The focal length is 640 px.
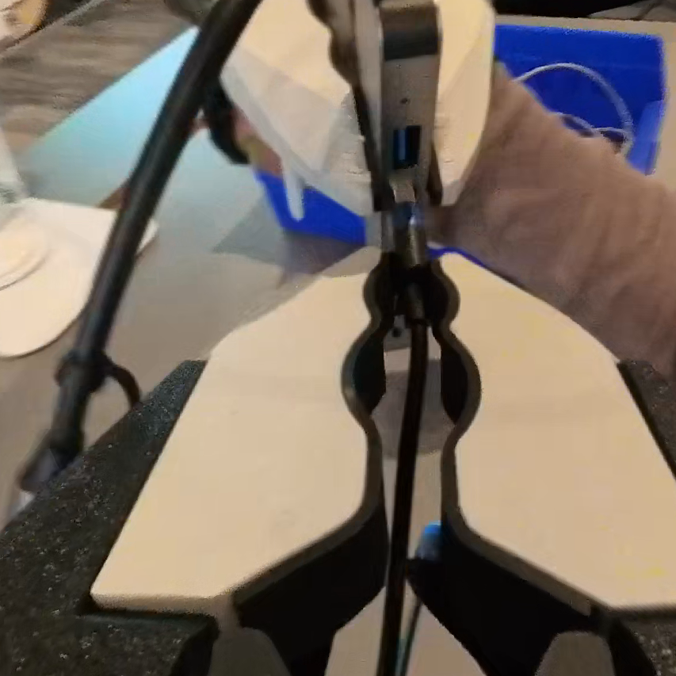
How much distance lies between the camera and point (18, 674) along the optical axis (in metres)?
0.06

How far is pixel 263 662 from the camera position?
6.0 centimetres

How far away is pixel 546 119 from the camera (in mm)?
284

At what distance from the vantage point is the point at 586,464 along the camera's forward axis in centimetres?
7.5

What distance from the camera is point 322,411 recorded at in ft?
0.28

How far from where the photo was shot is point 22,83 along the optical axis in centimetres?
267.3

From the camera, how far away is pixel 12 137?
2.34 meters

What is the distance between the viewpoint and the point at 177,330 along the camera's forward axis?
0.49 meters

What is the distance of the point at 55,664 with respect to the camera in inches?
2.46
